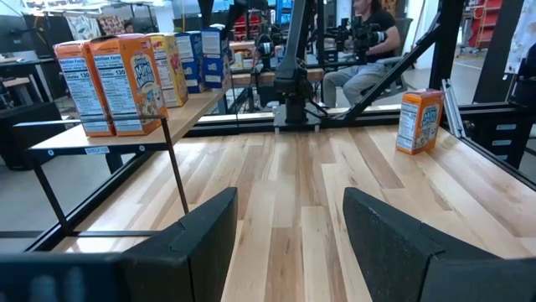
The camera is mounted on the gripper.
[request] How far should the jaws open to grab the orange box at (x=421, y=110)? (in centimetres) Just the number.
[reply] 7.9
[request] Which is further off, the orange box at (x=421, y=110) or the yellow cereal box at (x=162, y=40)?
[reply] orange box
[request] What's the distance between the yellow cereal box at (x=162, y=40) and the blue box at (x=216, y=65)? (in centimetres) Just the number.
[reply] 14.7
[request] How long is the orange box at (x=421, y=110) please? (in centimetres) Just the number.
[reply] 12.8
